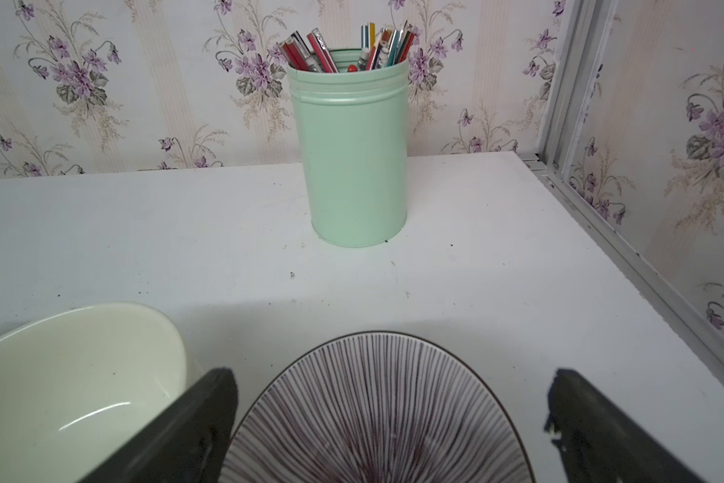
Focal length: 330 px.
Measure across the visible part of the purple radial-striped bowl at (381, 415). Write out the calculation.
Real span ≈ 10.6 cm
Edge pixels: (246, 413), (506, 413)
Span in pixels = 506 - 246 = 260 px
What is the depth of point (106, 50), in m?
0.422
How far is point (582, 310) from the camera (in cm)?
26.3
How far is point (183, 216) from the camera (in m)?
0.374
